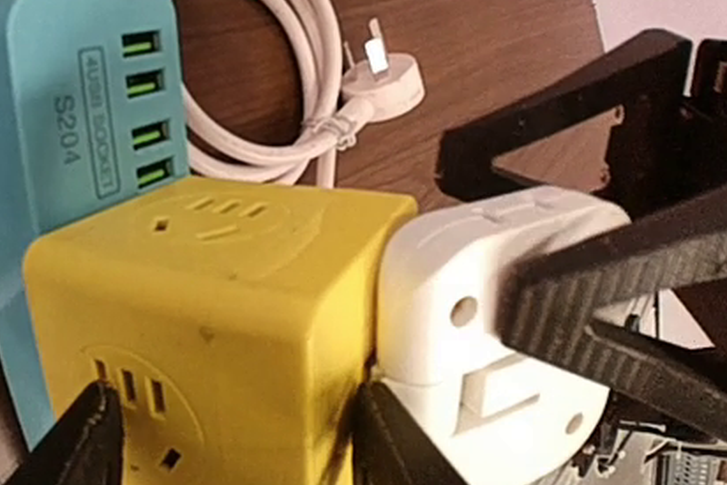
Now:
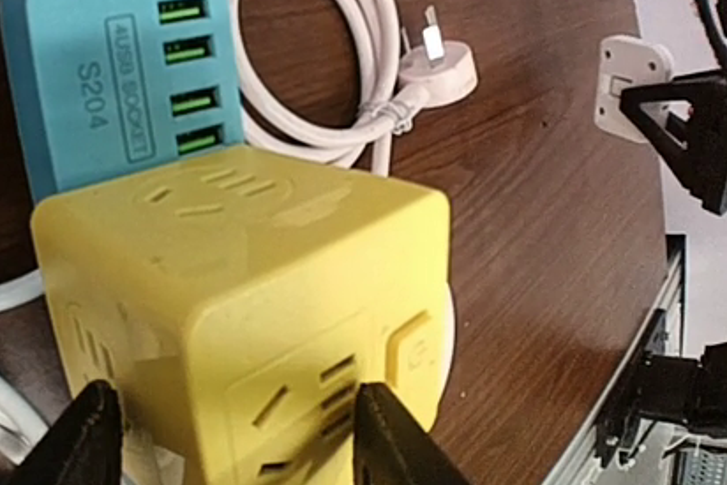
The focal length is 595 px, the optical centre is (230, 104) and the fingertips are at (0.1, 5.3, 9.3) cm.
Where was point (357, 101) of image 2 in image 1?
[299, 117]
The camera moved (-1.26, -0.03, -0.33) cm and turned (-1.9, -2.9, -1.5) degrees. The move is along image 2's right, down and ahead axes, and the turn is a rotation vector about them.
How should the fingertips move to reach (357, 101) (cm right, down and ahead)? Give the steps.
Match in image 1: (299, 117)
Lens distortion: too large to triangulate
Estimated depth ≈ 25.2 cm
Right of the camera = (x - centre x) · depth / focal length = (357 - 230) · 25.2 / 595 = 5.4 cm
Down from the camera = (y - centre y) · depth / focal length = (101 - 104) · 25.2 / 595 = -0.1 cm
Offset = (right, down, depth) - fingertips = (5.4, -0.1, 25.2) - (0.1, 5.3, 9.3) = (5.3, -5.4, 15.9) cm
Is that point where the fingertips would close? no
